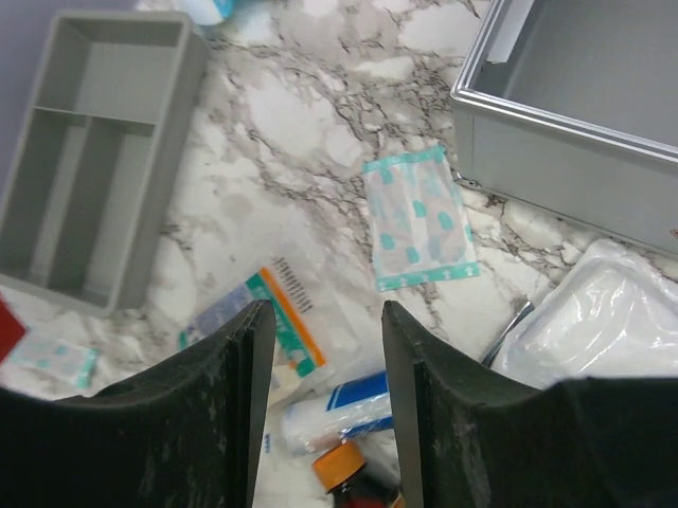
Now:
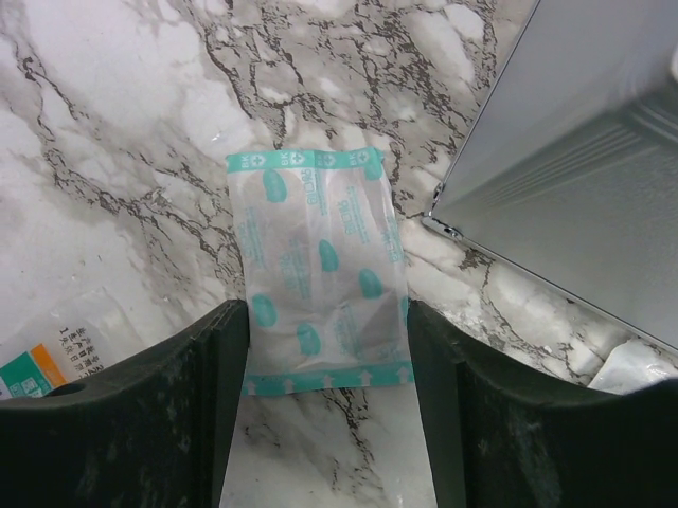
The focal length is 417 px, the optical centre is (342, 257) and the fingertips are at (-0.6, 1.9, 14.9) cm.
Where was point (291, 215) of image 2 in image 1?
[396, 190]
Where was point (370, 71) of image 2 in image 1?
[423, 105]
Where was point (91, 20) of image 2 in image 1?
[279, 106]
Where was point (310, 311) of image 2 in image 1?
[412, 239]
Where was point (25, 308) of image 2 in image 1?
[255, 251]
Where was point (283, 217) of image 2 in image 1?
[392, 191]
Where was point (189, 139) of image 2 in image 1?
[329, 156]
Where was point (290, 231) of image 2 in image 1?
[397, 198]
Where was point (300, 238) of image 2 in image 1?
[402, 201]
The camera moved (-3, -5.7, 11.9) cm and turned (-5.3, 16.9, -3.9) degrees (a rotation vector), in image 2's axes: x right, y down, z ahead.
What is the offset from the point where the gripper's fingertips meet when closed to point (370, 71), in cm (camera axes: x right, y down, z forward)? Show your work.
Same point in image 1: (423, 105)
Lens distortion: small
Corrected for the turn = (423, 105) rotated by (5.3, -16.9, 3.9) degrees = (311, 64)
Disparity in x = 311 − 370 = -59 px
Pixels from centre = 311 − 342 = -31 px
Depth = (focal length × move right − pixels from centre × move ahead) / disparity = (417 × (-3) − (-31) × 11.9) / (-59) = (-1251 − (-368.9)) / (-59) = -882.1 / (-59) = 15.0 cm
Right of the camera = (x − centre x) × depth / focal length = (370 − 342) × 15.0 / 417 = 1.0 cm
Down from the camera = (y − centre y) × depth / focal length = (71 − 257) × 15.0 / 417 = -6.7 cm
Offset = (right, down, depth) − fingertips = (1.0, -6.7, 15.0) − (-0.6, 1.9, 14.9) = (1.6, -8.6, 0.1) cm
Between the fingers? no
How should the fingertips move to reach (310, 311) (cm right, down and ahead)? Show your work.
Same point in image 1: (412, 239)
Lens distortion: small
Corrected for the turn = (412, 239) rotated by (5.3, -16.9, 3.9) degrees = (291, 201)
Disparity in y = 201 − 311 = -110 px
Pixels from centre = 201 − 257 = -56 px
Depth = (focal length × move down − pixels from centre × move ahead) / disparity = (417 × (-5.7) − (-56) × 11.9) / (-110) = (-2376.9 − (-666.4)) / (-110) = -1710.5 / (-110) = 15.6 cm
Right of the camera = (x − centre x) × depth / focal length = (310 − 342) × 15.6 / 417 = -1.2 cm
Down from the camera = (y − centre y) × depth / focal length = (311 − 257) × 15.6 / 417 = 2.0 cm
Offset = (right, down, depth) − fingertips = (-1.2, 2.0, 15.6) − (-0.6, 1.9, 14.9) = (-0.6, 0.1, 0.7) cm
Between the fingers? yes
